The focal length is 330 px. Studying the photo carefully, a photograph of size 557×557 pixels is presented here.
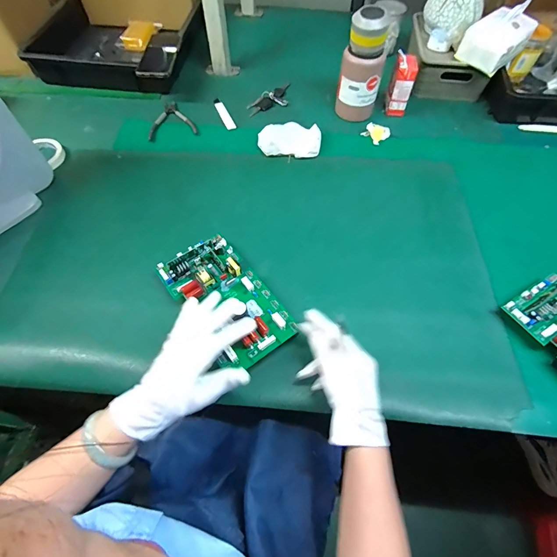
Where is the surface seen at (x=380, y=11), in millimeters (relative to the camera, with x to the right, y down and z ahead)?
(194, -506, 635)

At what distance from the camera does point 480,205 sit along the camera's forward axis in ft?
2.196

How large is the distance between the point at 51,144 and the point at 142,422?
25.66 inches

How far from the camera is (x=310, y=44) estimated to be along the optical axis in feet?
3.232

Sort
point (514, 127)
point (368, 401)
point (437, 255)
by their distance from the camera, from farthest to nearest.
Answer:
point (514, 127) → point (437, 255) → point (368, 401)

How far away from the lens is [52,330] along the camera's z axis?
53.3 cm

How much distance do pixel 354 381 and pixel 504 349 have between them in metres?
0.267

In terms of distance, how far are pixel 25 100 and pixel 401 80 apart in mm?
875

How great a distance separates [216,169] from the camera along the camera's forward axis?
0.692 meters

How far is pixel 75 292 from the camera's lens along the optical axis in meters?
0.545

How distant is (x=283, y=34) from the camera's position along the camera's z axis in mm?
1007

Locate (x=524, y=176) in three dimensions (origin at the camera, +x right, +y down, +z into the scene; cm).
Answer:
(52.4, -21.8, 71.3)

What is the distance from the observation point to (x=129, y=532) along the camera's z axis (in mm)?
319

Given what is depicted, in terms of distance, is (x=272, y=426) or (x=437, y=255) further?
(x=437, y=255)

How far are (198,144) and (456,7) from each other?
0.654 meters

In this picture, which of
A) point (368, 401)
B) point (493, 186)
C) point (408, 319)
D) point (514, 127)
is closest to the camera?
point (368, 401)

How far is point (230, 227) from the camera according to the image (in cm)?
61.2

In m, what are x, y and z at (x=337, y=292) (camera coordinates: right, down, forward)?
(0.096, 0.023, 0.546)

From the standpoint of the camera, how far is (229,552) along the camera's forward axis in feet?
1.162

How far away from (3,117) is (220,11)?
1.711 ft

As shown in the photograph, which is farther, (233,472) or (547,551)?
(547,551)

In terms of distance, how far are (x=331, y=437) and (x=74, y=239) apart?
21.24 inches

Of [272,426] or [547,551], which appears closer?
[272,426]
